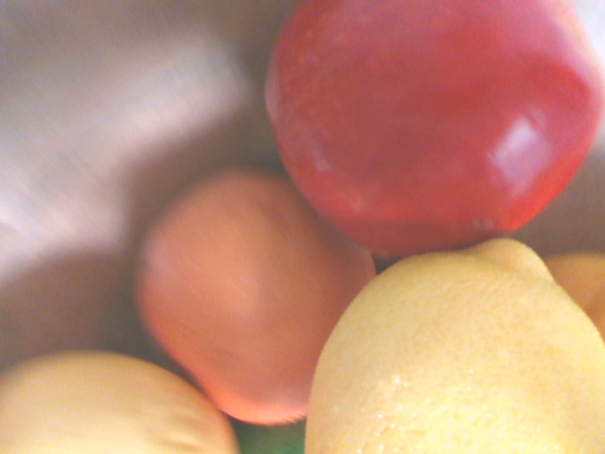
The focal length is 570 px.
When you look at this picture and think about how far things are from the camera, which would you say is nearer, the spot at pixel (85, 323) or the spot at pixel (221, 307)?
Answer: the spot at pixel (221, 307)
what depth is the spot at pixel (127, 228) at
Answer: 18.1 centimeters
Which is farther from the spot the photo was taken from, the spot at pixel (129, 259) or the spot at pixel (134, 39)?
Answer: the spot at pixel (129, 259)
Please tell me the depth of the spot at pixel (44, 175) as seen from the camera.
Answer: 16.3 centimeters
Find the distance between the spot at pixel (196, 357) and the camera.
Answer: 16.5 centimeters
